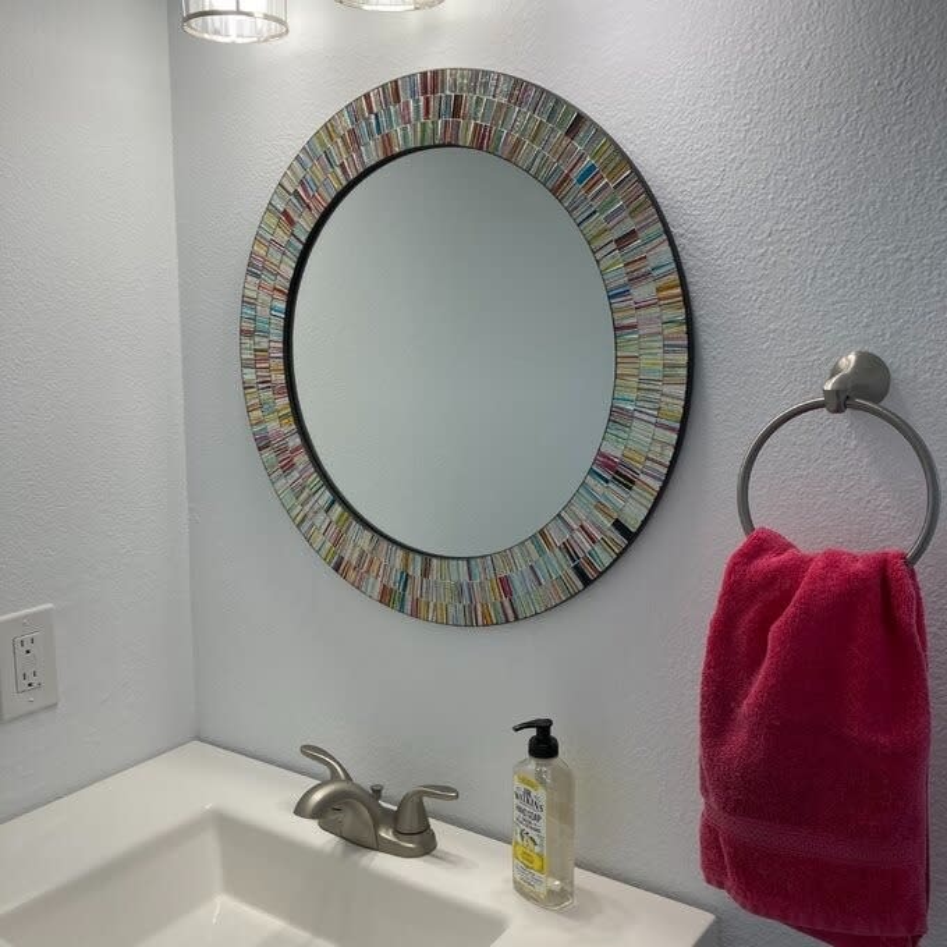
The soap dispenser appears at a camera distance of 5.4 ft.
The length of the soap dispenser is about 0.6 ft.
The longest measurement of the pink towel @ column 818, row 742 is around 1.1 ft.
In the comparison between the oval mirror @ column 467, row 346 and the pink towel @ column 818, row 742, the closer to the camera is the pink towel.
